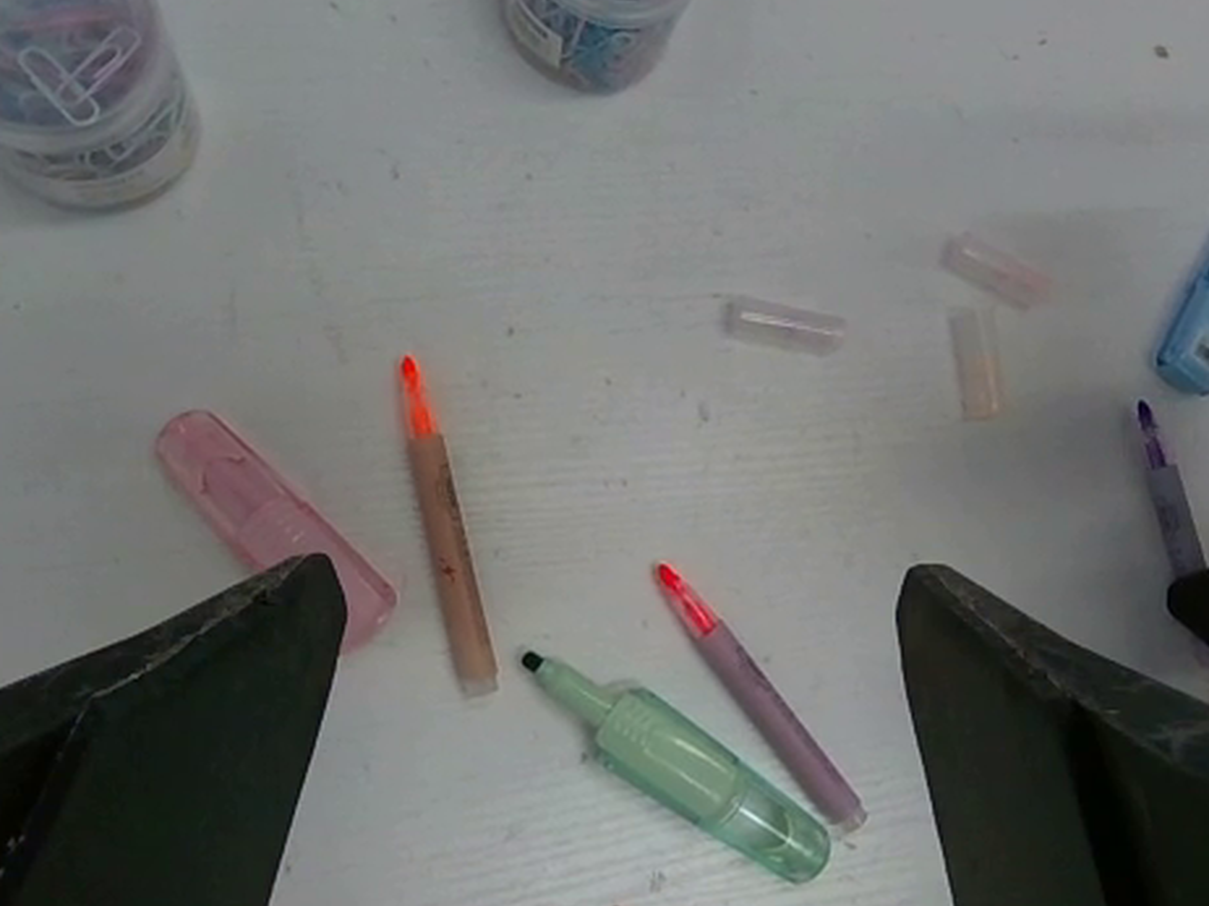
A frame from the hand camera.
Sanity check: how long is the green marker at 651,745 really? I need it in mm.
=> 115 mm
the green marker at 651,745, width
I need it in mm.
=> 25 mm
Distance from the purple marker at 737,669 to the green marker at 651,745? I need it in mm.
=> 37 mm
